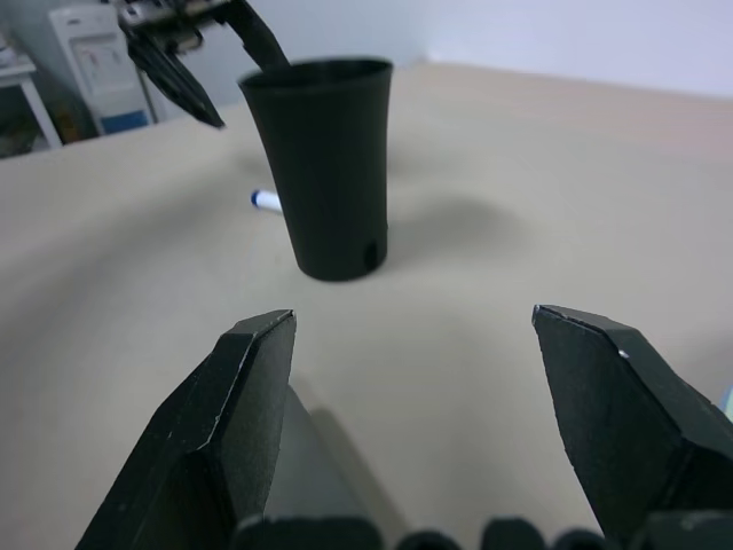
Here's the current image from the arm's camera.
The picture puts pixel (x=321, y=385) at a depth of 21.2 cm.
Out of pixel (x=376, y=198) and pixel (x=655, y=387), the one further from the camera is pixel (x=376, y=198).
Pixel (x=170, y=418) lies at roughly 6.4 cm from the camera.
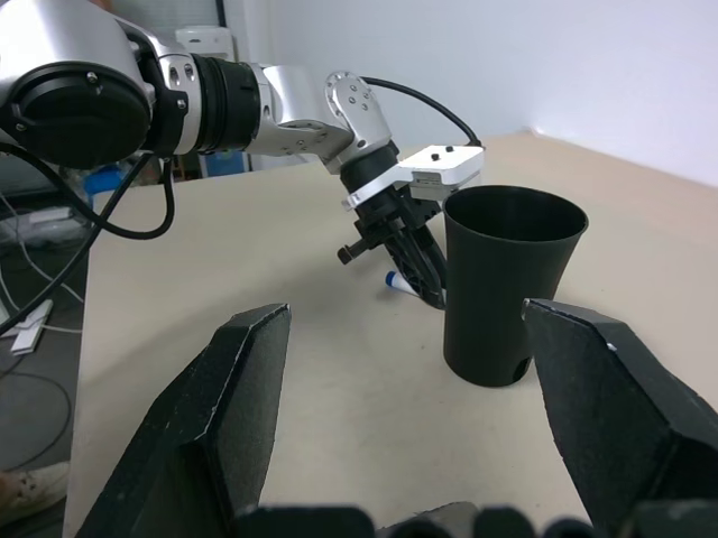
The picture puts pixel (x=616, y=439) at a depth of 6.8 cm.
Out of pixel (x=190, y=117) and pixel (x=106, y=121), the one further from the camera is pixel (x=190, y=117).
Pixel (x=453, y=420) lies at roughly 25.5 cm from the camera.
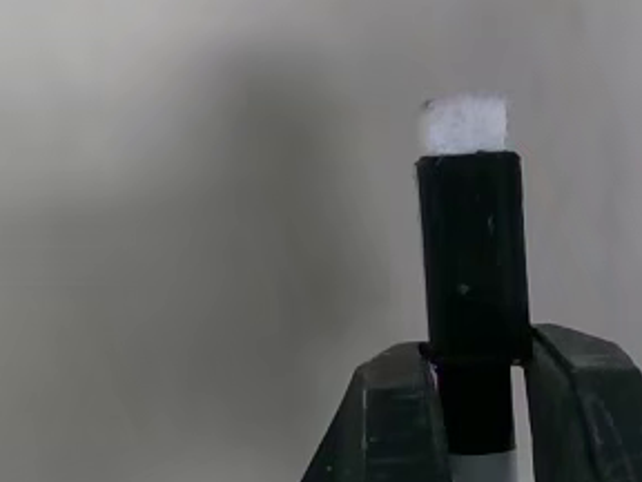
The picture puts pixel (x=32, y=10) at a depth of 15.2 cm.
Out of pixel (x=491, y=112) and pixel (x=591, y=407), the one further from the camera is pixel (x=491, y=112).
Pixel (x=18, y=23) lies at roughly 15.2 cm from the camera.
